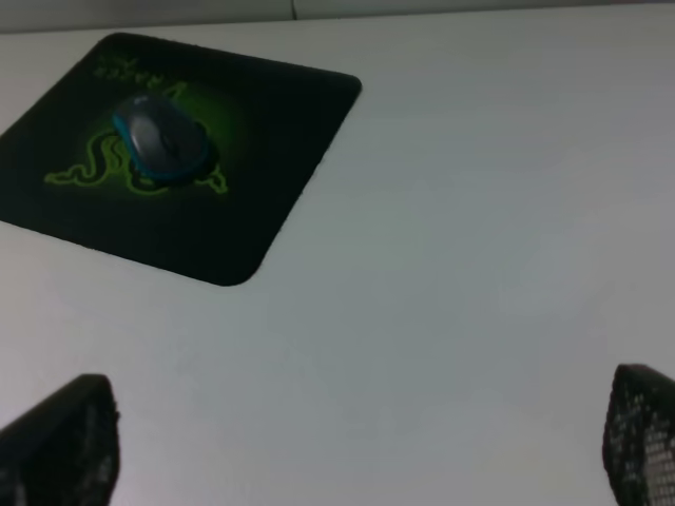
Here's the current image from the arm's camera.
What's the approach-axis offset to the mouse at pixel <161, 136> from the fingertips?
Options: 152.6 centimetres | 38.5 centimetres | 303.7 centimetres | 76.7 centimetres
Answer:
38.5 centimetres
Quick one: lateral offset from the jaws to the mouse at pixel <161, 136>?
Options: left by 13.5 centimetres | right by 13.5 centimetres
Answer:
left by 13.5 centimetres
